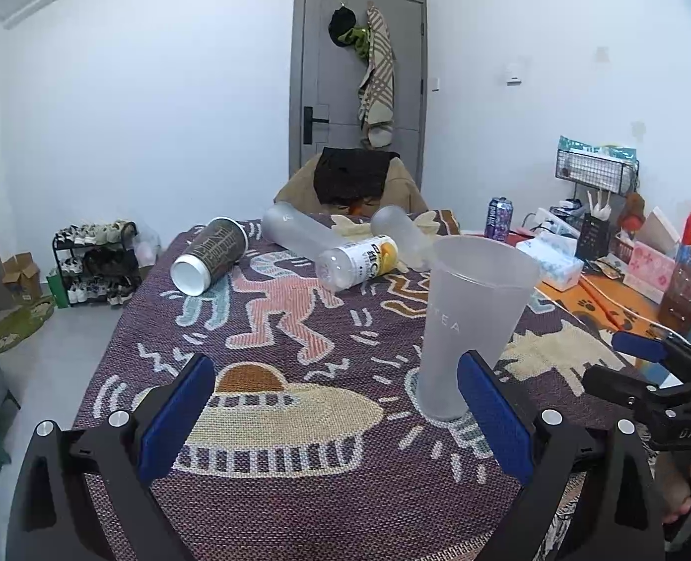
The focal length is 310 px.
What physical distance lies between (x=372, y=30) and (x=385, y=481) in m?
2.039

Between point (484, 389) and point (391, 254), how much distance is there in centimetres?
40.2

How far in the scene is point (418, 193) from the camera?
1.059 meters

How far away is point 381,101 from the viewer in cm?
155.9

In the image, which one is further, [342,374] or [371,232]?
[371,232]

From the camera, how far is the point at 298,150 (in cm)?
172.7

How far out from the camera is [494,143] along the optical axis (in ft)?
4.094

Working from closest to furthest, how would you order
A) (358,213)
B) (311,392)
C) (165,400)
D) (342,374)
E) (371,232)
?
(165,400)
(311,392)
(342,374)
(371,232)
(358,213)

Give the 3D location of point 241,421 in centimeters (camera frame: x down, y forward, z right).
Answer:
(12.5, 23.6, -9.0)

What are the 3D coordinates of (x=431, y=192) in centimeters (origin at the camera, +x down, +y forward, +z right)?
(-57.8, 190.1, 57.1)

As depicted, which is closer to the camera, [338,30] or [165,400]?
[165,400]

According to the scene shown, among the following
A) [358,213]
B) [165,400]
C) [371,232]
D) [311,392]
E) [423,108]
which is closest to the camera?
[165,400]

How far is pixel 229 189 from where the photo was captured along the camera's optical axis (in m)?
1.722

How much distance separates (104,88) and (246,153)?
1.107m

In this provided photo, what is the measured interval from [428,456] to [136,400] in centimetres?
27.1

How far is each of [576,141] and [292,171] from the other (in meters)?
1.548

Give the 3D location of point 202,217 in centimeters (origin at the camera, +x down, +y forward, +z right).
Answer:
(-39.7, 174.9, -89.8)

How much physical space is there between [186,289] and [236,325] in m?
0.120

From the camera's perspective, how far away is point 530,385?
28.0 cm

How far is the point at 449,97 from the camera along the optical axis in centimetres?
151.2

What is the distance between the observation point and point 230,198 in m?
1.750

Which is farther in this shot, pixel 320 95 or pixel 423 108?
pixel 423 108

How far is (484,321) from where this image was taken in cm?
18.5
